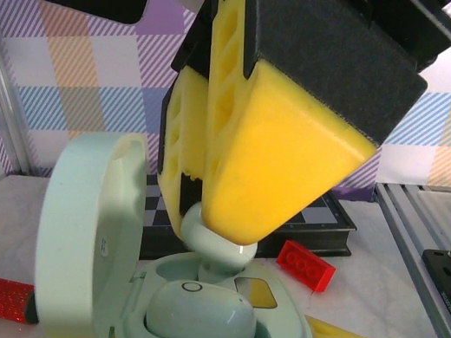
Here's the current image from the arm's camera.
**Question:** Would 'it's to the right of the red toy brick @ (x=301, y=263)' be a correct hint for locating the hinged lid @ (x=93, y=207) in this photo?
**Answer:** no

**Question:** To slide the hinged lid @ (x=93, y=207) toward the centre of the photo, which side of it should I push, right or left?
**Answer:** left

**Question:** Suppose a camera move to centre the charging case @ (x=86, y=311) is too large. Which side of centre will the charging case @ (x=86, y=311) end up on, left or right?
**Answer:** right

